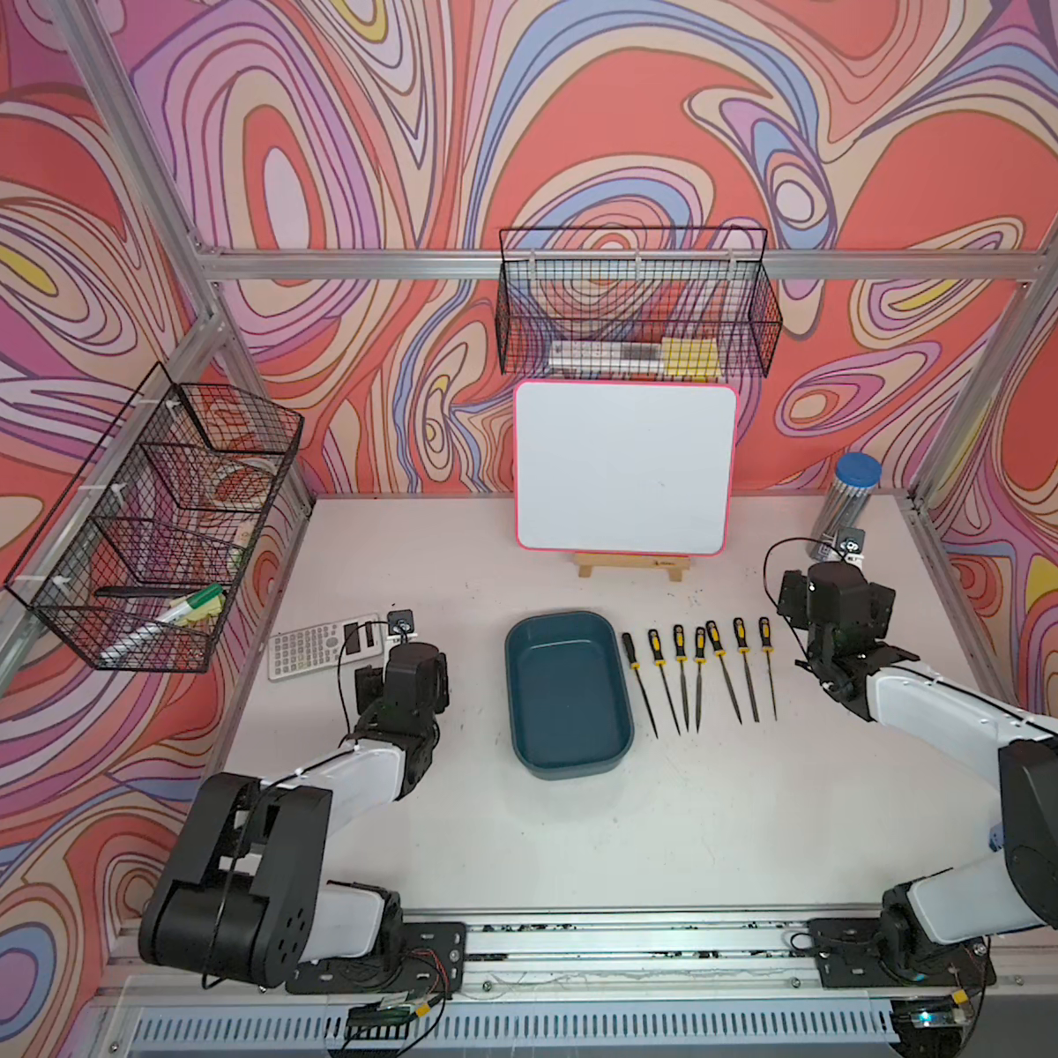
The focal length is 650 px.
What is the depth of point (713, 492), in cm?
104.3
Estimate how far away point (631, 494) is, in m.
1.05
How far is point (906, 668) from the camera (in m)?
0.64
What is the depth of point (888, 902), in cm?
69.4
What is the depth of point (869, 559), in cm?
113.1
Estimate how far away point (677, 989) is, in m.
0.74
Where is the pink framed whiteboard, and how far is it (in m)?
(601, 466), 1.026 m
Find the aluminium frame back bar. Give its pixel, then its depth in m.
(1012, 266), 0.912 m
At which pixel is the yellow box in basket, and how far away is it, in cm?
(683, 359), 83.4 cm
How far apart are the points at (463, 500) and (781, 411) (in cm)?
60.8
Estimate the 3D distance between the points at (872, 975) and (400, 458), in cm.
104.5
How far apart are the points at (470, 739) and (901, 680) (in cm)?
57.5
